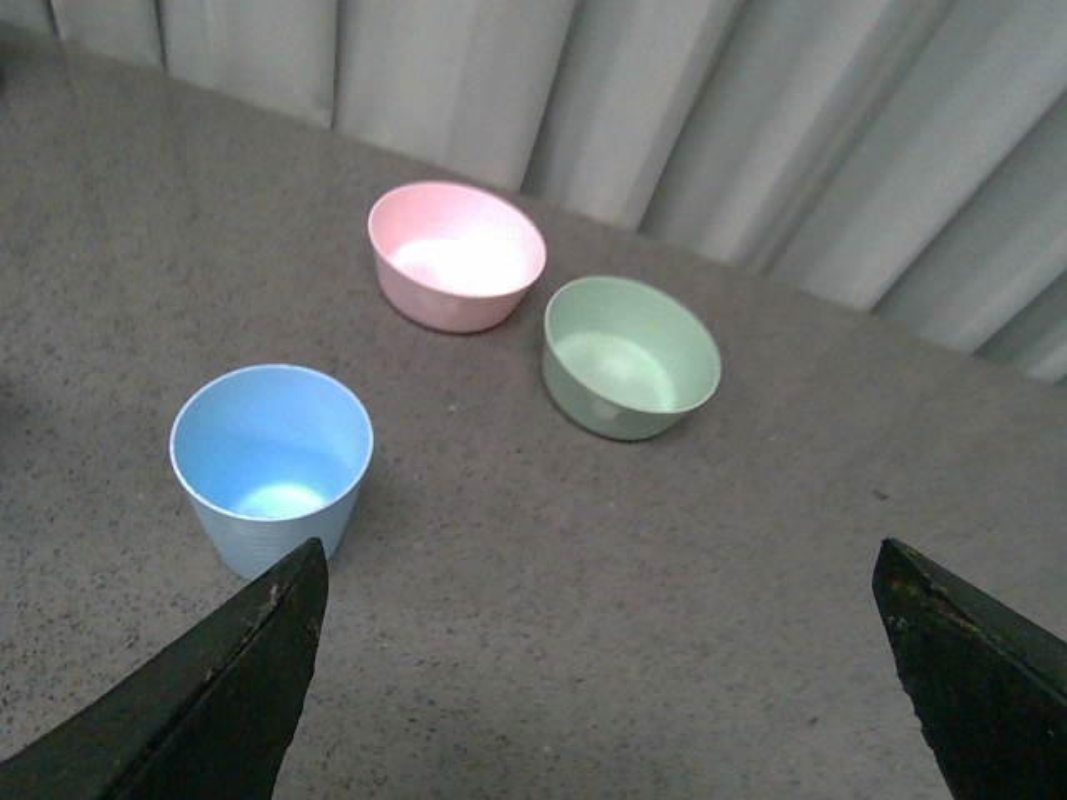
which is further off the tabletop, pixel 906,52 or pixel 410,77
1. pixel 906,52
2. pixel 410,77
1.
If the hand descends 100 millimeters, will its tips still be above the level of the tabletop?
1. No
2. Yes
2.
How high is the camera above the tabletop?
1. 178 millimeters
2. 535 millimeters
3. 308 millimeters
3.
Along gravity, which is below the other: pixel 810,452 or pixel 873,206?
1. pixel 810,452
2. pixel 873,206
1.
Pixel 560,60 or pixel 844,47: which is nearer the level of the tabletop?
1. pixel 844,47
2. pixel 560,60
2.
